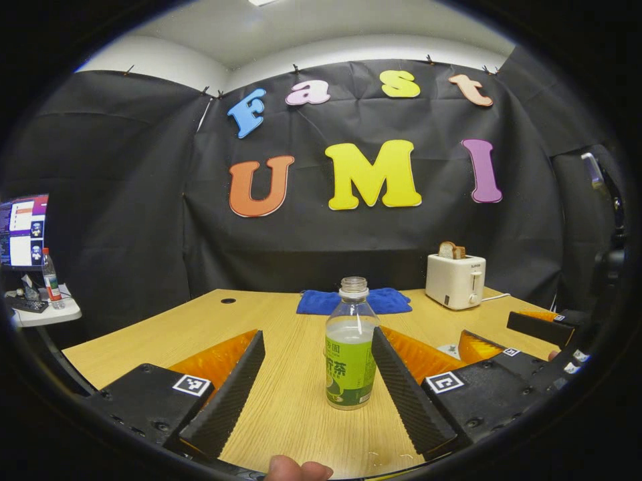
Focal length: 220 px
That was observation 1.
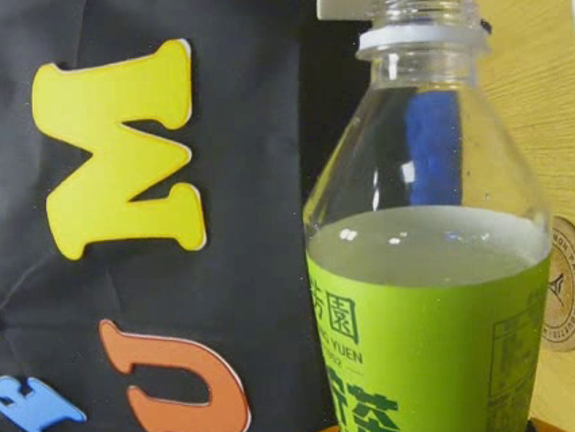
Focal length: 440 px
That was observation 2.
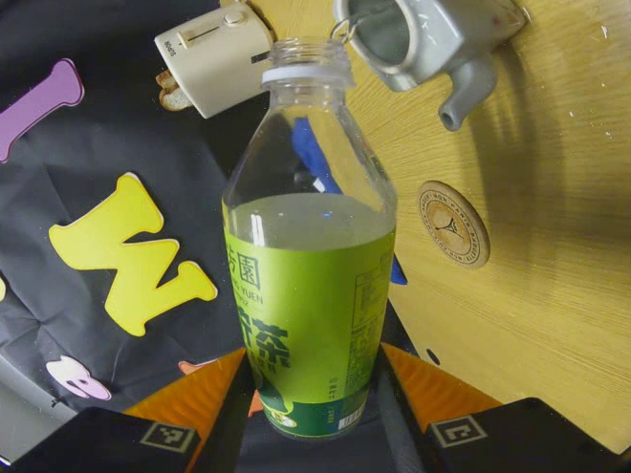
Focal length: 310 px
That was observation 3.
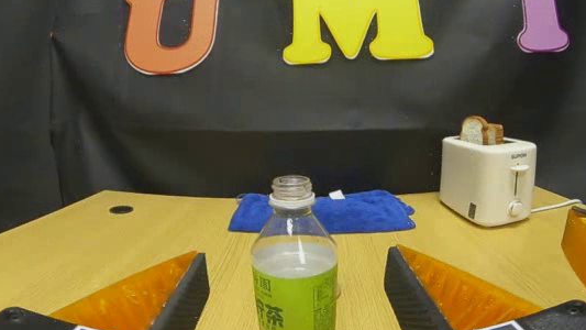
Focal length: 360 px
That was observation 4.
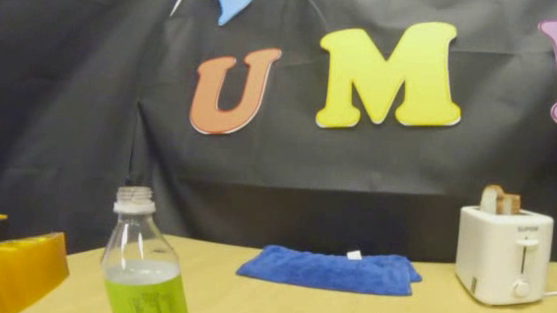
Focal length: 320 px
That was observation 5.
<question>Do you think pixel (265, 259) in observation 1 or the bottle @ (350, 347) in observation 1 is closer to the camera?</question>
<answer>bottle @ (350, 347) in observation 1</answer>
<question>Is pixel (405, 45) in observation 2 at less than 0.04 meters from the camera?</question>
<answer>No</answer>
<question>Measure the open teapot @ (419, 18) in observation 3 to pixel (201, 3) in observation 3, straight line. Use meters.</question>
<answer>0.653</answer>
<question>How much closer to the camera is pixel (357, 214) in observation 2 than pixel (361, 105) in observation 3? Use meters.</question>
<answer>0.226</answer>
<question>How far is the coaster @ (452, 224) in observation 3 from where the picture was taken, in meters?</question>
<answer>0.302</answer>
